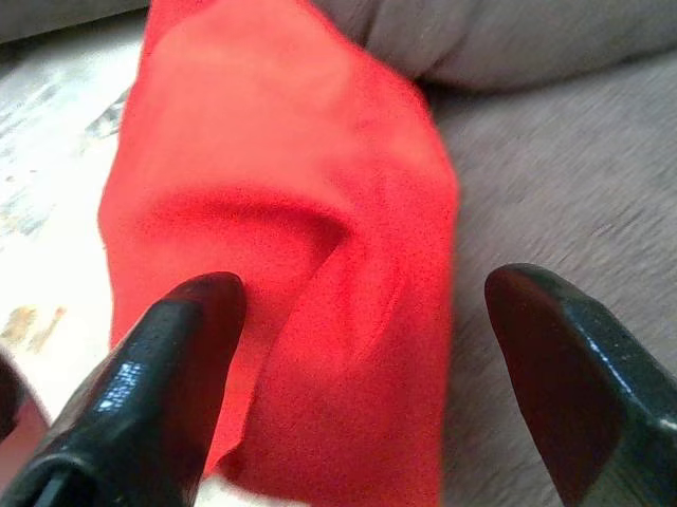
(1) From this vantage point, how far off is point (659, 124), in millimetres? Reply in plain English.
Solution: Point (659, 124) sits 123 millimeters from the camera.
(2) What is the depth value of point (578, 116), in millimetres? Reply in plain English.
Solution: The distance between the lens and point (578, 116) is 130 millimeters.
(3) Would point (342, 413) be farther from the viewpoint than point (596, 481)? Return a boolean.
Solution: True
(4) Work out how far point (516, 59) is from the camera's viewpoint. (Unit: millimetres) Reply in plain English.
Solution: Looking through the camera, point (516, 59) is about 126 millimeters away.
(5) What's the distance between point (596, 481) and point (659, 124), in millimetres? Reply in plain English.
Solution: In the real scene, point (596, 481) and point (659, 124) are separated by 108 millimeters, point to point.
